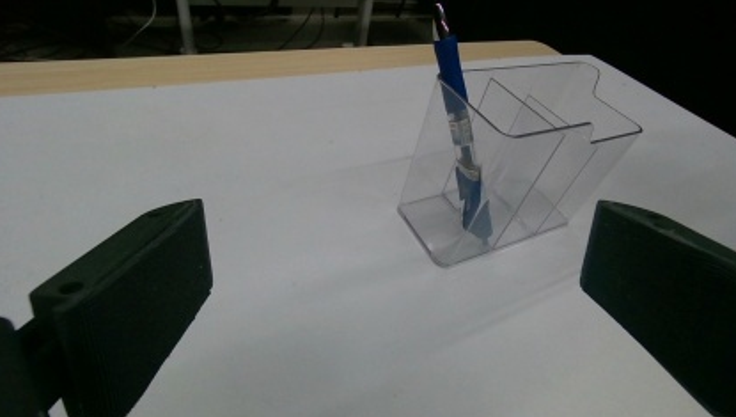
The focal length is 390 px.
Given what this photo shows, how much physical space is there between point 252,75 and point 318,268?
0.877ft

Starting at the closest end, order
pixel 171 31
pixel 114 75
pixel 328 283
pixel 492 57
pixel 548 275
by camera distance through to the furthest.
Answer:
pixel 328 283
pixel 548 275
pixel 114 75
pixel 492 57
pixel 171 31

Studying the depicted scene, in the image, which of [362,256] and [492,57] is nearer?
[362,256]

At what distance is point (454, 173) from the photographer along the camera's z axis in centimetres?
21.0

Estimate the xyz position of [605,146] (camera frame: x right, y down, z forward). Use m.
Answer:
(0.138, -0.036, 0.221)

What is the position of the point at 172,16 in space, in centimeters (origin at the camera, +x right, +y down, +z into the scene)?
(-89.7, -88.1, 176.7)

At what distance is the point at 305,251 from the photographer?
0.237 metres

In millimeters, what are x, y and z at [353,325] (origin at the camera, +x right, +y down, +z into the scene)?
(-8, 63, 208)

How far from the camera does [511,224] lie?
0.787 feet

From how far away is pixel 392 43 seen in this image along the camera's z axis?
2.037m

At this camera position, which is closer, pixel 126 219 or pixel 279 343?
pixel 279 343

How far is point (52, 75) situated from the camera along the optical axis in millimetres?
350

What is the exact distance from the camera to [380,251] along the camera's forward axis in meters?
0.247

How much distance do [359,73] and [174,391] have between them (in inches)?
13.17

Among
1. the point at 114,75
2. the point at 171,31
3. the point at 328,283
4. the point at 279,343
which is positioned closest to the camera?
the point at 279,343

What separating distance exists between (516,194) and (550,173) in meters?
0.022

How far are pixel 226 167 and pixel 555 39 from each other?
1100 millimetres

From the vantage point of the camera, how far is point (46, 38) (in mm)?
1497

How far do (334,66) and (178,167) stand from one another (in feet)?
0.814

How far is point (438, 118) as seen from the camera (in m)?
0.210

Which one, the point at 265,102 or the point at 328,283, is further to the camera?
the point at 265,102

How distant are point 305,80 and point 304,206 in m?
0.171

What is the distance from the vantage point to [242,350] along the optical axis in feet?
0.621
